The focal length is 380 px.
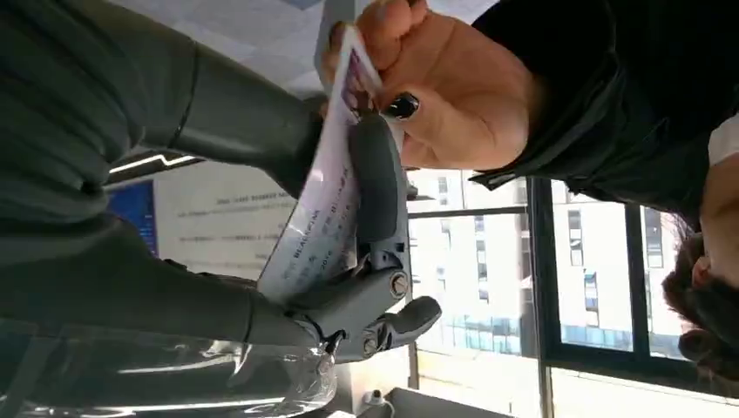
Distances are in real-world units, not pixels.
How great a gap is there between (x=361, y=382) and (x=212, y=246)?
2.306 metres

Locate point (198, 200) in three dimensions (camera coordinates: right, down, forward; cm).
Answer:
(-204.5, -13.3, 447.6)

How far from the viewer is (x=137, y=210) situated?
5.437 meters

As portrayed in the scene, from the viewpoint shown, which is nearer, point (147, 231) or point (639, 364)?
point (639, 364)

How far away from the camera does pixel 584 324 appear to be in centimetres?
299.6

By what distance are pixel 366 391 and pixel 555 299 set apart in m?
1.796

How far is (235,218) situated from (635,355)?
3.784 m

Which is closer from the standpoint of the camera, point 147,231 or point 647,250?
point 647,250

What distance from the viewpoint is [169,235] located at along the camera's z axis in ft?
16.117

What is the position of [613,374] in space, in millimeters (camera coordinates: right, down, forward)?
(1874, 1255, 2868)

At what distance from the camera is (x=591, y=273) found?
9.694ft

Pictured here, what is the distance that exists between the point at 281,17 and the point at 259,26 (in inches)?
5.92

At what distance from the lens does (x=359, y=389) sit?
3.230 m

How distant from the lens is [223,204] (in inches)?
164.33

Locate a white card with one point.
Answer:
(318, 200)

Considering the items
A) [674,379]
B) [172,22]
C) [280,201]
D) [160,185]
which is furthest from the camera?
[160,185]

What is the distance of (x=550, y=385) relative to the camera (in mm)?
3201

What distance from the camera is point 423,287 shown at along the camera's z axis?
4.009m
